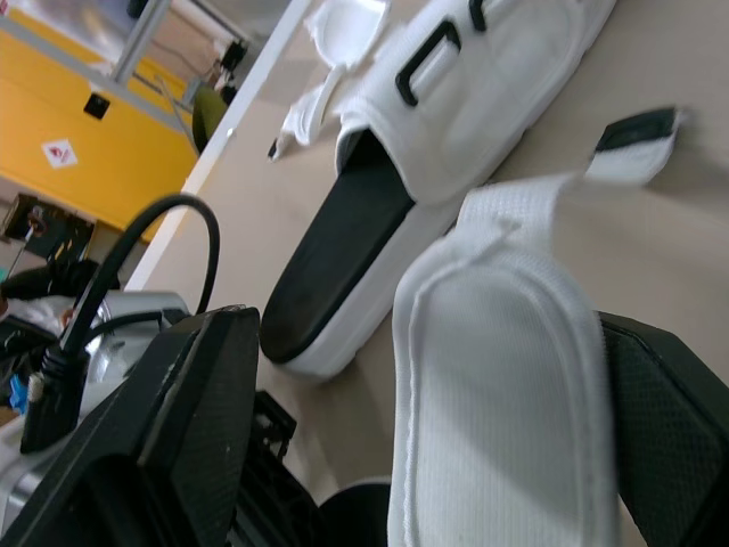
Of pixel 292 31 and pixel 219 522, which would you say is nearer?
pixel 219 522

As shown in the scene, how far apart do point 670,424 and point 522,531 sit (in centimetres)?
3.5

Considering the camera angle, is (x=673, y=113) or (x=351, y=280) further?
(x=351, y=280)

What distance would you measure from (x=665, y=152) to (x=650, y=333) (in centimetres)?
11.4

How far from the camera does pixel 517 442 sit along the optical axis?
3.32 inches

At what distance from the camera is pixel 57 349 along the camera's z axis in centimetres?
14.9

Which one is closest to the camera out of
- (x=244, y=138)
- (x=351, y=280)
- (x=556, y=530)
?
(x=556, y=530)

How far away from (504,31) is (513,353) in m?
0.158

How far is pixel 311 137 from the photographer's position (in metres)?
0.321

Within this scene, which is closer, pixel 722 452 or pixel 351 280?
pixel 722 452

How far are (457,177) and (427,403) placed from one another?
12.8 centimetres

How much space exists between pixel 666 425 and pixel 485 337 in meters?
0.033

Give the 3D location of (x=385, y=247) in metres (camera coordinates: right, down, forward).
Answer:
(0.010, -0.013, 0.210)

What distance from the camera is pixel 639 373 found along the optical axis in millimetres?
70

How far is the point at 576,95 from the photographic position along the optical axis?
0.205 metres

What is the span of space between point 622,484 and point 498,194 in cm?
6.4

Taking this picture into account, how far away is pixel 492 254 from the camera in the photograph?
84 mm

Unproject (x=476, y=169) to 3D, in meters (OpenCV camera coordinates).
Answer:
(0.052, -0.048, 0.204)

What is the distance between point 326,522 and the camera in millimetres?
171

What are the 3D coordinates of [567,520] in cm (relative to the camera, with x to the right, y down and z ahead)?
(3.5, 4.3, 7.6)

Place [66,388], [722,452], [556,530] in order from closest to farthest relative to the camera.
[722,452], [556,530], [66,388]

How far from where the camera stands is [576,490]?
0.076 metres

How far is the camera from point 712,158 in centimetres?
14.9
